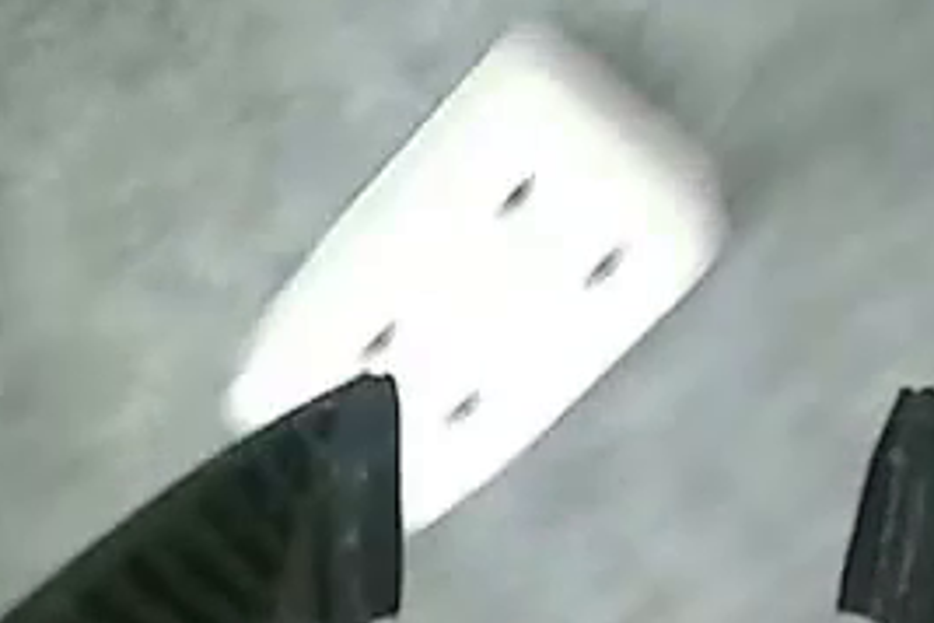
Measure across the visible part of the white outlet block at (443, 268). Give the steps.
True span ≈ 3.4 cm
Endpoints: (358, 192), (583, 393)
Apparent span = √((583 − 358)² + (393 − 192)²) = 302 px
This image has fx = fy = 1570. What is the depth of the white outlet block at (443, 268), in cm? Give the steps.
Distance from the camera = focal length × true span / apparent span = 1570 × 3.4 / 302 = 17.7 cm
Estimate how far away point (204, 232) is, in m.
0.183
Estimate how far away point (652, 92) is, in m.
0.175
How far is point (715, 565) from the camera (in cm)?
20.1
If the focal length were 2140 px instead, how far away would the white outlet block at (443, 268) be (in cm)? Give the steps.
Distance from the camera = focal length × true span / apparent span = 2140 × 3.4 / 302 = 24.1 cm
